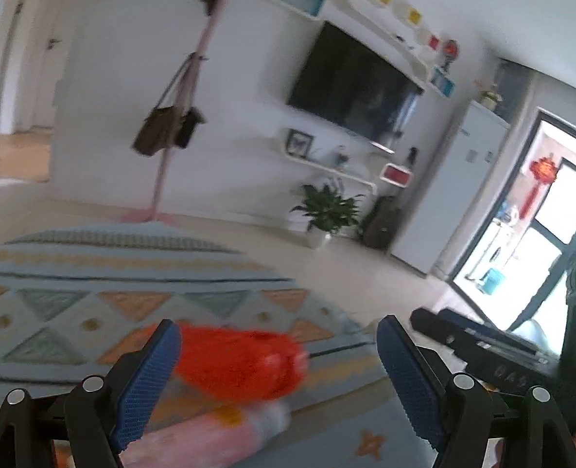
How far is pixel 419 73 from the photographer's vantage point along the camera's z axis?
1961 millimetres

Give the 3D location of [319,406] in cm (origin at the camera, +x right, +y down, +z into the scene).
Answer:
(3.2, 17.3, 26.4)

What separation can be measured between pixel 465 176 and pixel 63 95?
3.00 m

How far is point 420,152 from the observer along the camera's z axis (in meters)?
2.48

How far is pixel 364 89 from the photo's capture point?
1.84 metres

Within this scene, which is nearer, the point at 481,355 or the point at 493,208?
the point at 481,355

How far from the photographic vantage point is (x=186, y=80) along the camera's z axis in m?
1.24

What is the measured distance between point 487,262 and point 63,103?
14.526ft

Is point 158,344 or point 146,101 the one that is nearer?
point 158,344

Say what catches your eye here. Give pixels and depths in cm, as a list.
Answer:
- pink wrapped roll-shaped package [202, 448]: 15.4 cm
- crumpled orange-red plastic bag [241, 365]: 19.1 cm

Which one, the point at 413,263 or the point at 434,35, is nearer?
the point at 434,35

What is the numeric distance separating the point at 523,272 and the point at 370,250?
2.39 metres

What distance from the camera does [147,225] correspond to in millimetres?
394

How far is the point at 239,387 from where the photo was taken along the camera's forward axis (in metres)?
0.18

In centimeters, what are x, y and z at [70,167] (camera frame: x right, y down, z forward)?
(-125.5, -39.8, 136.7)

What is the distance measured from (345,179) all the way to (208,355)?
2.19 m

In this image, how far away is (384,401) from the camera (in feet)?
0.98

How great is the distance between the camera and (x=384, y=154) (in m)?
2.32
